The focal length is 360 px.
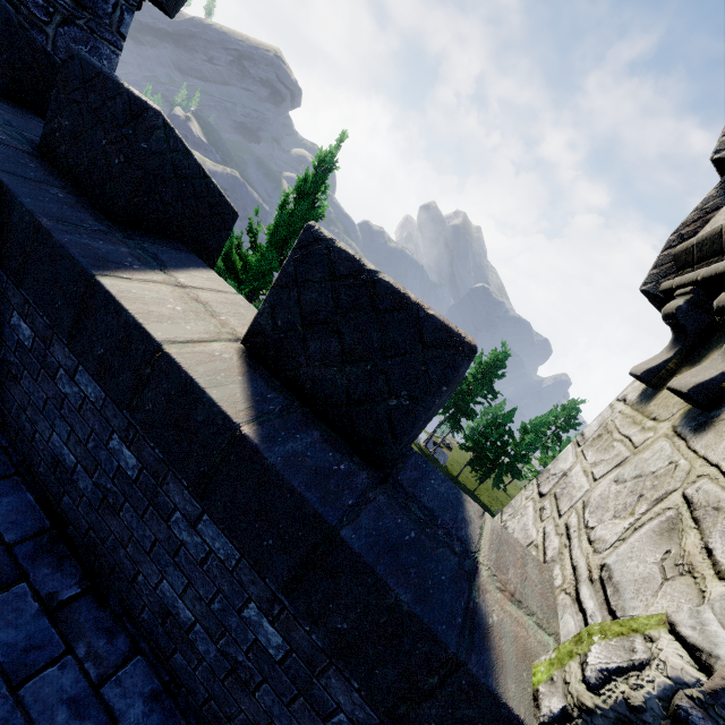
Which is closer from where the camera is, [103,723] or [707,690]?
[707,690]

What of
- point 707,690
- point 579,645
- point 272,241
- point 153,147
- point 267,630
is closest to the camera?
point 707,690

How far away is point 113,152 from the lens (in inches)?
118

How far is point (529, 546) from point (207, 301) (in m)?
3.34

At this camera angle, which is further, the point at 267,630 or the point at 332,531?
the point at 267,630

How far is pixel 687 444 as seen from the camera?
222 cm

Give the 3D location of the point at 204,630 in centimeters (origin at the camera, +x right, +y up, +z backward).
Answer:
(-91, -154, -208)

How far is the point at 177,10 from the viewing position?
6988 millimetres

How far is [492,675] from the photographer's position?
4.88 ft

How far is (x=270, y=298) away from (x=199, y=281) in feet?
3.33

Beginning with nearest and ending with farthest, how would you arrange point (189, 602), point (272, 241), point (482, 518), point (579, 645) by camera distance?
point (579, 645), point (189, 602), point (482, 518), point (272, 241)

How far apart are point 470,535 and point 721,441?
147cm

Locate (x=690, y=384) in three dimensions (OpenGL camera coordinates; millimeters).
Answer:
(2078, -140, -2297)

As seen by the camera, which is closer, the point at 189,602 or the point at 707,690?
the point at 707,690

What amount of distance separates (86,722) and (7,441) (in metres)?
2.05

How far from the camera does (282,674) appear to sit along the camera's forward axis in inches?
73.7

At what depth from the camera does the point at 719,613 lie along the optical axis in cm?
126

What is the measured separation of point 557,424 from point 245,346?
44.0 metres

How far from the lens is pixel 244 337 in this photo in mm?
2609

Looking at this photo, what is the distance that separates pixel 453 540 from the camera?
2121 millimetres

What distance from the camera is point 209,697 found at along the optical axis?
6.92ft

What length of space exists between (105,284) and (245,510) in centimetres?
161

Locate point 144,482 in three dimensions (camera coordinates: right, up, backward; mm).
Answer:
(-1321, -724, -2195)
